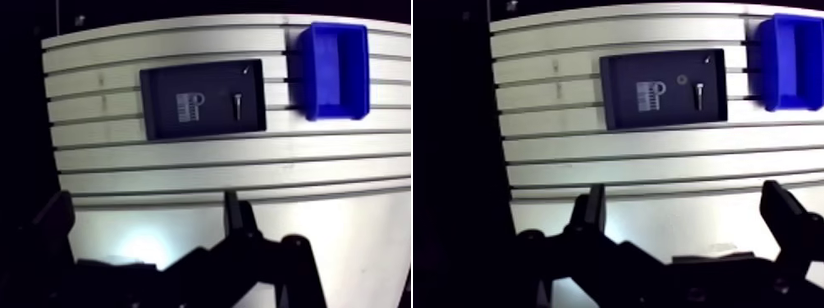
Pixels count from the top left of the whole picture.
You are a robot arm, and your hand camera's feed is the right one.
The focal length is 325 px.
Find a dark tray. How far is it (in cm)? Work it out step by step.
Pixel: (626, 71)
Endpoints: (603, 93), (725, 83)
Size in pixels = √((725 − 603)² + (93 − 83)²) = 122 px
Real size ≈ 20.9 cm
Depth = focal length × real size ÷ size in pixels = 325 × 20.9 ÷ 122 = 55.7 cm
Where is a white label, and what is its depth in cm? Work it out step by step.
Pixel: (649, 97)
Endpoints: (650, 82), (652, 111)
Size in pixels = √((652 − 650)² + (111 − 82)²) = 29 px
Real size ≈ 5.0 cm
Depth = focal length × real size ÷ size in pixels = 325 × 5.0 ÷ 29 = 56.0 cm
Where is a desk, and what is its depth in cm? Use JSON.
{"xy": [693, 164], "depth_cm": 58.9}
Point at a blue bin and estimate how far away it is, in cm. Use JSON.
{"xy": [790, 58], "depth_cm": 52.9}
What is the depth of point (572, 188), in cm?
60.2
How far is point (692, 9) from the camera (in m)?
0.517
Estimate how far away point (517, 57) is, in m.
0.551
